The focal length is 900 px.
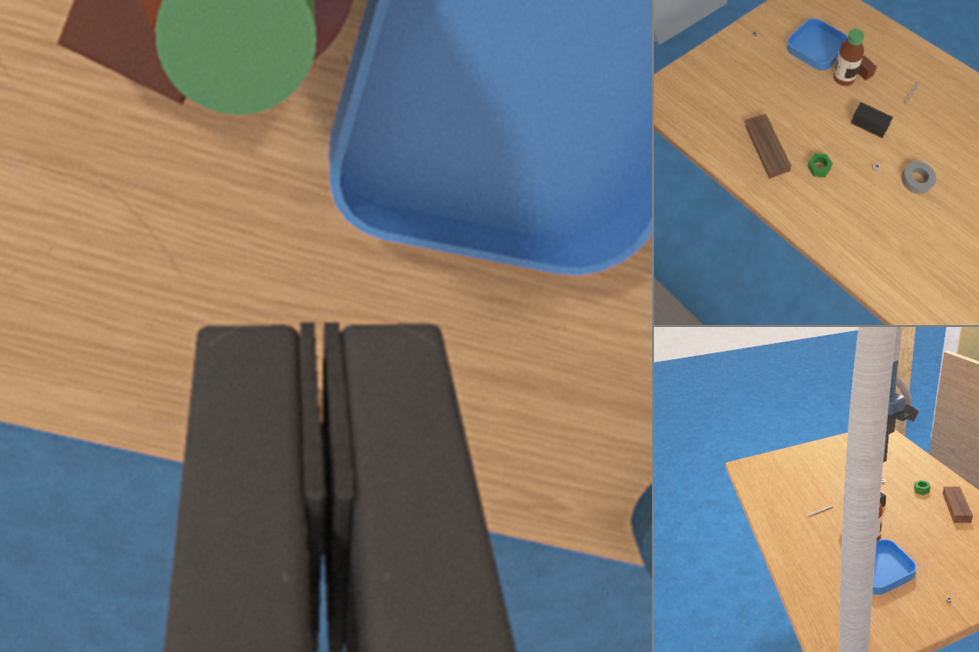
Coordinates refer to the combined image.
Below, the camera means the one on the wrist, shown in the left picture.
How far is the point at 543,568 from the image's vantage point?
1606 mm

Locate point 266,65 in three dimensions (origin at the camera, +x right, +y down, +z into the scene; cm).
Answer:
(-1.1, -5.0, 17.1)

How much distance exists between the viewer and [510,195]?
32.5 centimetres

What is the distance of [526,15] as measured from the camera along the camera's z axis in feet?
0.932

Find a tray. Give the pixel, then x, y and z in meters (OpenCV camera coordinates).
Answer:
[539, 67], at (0.069, -0.084, 0.295)

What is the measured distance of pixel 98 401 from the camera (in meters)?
0.388

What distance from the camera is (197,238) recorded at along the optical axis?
0.337 metres

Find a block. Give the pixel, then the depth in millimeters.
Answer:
[115, 20], 253 millimeters

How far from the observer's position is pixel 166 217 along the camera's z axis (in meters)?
0.330

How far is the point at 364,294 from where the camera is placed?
0.354m

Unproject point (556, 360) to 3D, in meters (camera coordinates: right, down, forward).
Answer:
(0.095, 0.014, 0.378)

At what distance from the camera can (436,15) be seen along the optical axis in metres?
0.283
